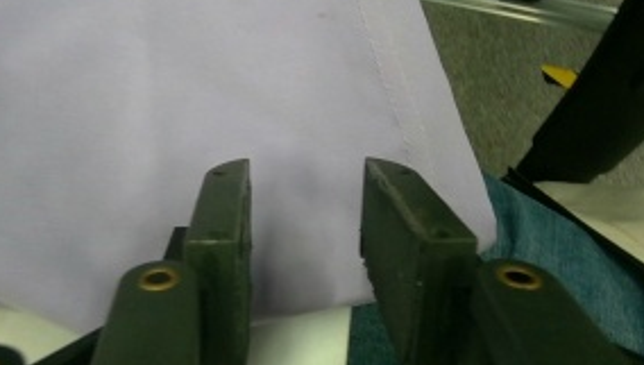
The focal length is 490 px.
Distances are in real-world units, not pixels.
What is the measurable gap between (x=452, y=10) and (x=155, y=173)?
117.0 centimetres

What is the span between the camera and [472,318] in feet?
0.247

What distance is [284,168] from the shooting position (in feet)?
0.437

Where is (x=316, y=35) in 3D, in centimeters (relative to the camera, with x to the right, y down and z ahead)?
(-0.2, -4.6, 15.4)

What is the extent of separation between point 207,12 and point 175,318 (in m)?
0.118

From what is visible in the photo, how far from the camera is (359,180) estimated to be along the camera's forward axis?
0.434ft

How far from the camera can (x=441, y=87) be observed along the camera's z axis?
0.148 metres

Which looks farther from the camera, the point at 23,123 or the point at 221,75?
the point at 221,75

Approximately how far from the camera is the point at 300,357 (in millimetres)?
126

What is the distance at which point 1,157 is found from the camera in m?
0.089

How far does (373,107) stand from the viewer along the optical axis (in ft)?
0.477

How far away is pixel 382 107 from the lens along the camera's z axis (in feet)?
0.477

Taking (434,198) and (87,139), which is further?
(87,139)

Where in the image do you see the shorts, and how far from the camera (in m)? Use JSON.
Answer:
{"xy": [125, 98], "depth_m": 0.128}

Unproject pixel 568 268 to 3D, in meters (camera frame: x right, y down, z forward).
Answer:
(0.114, 0.040, 0.244)

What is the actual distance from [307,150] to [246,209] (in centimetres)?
4.8

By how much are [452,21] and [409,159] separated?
110.8 centimetres
